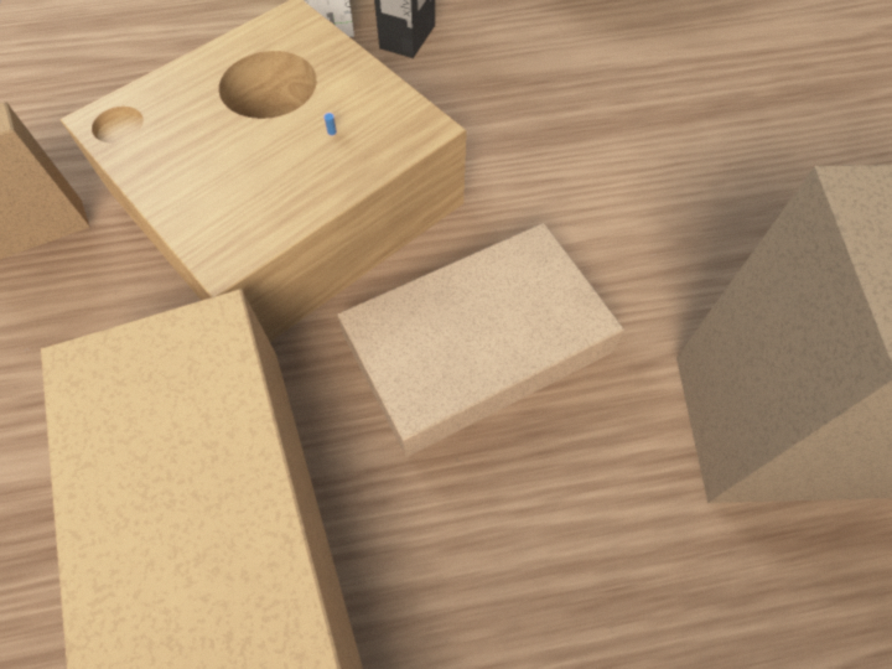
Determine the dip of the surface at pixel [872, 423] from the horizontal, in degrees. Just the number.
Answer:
90
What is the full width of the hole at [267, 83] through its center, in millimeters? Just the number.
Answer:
44
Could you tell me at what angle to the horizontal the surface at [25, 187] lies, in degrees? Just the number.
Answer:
90
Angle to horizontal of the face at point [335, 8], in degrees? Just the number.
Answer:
90
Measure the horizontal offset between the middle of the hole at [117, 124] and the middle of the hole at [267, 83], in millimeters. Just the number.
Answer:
67
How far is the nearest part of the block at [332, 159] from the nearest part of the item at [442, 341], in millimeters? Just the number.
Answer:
20
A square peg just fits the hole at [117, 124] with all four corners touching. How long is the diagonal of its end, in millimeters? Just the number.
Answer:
22
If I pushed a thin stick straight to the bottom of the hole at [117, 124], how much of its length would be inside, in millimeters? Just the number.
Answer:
5
